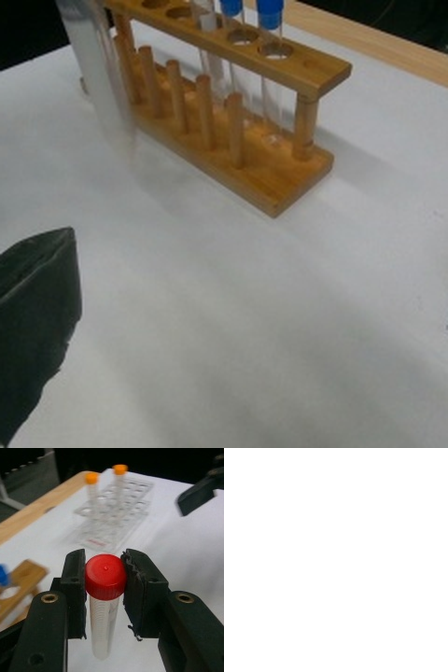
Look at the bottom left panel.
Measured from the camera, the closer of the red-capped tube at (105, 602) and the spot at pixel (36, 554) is the red-capped tube at (105, 602).
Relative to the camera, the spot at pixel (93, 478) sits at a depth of 318 mm.
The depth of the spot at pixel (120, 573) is 87 mm.
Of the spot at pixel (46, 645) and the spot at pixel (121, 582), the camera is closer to the spot at pixel (46, 645).
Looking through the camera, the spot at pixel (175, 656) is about 69 mm away.
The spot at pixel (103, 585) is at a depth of 83 mm.
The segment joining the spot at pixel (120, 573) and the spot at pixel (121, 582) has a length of 4 mm.
